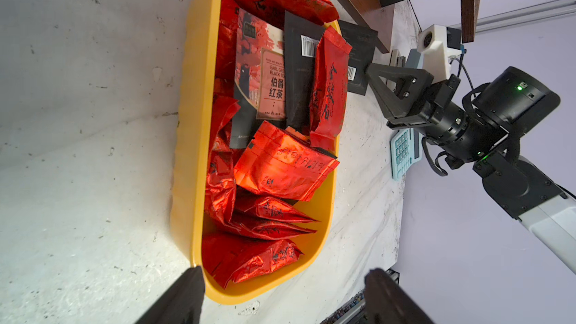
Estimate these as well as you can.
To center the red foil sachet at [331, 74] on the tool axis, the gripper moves 0.040 m right and 0.051 m up.
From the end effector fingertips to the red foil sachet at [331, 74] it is 0.170 m.
